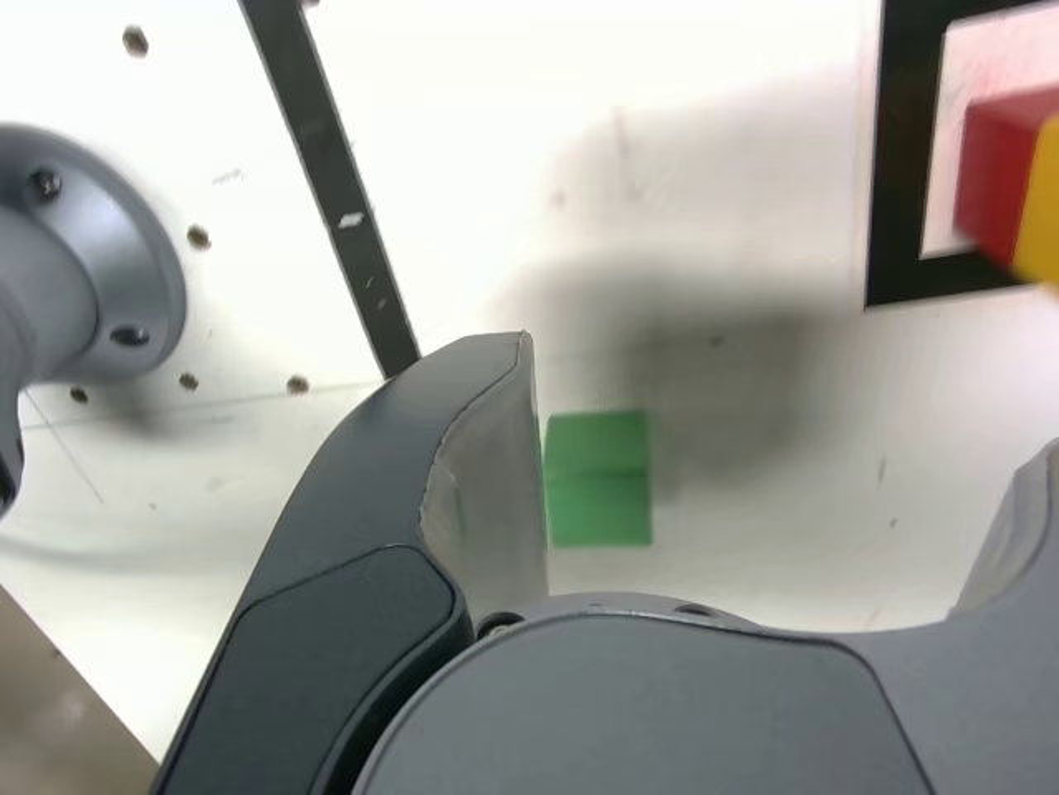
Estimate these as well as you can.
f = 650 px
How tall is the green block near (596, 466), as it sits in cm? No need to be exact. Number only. 4
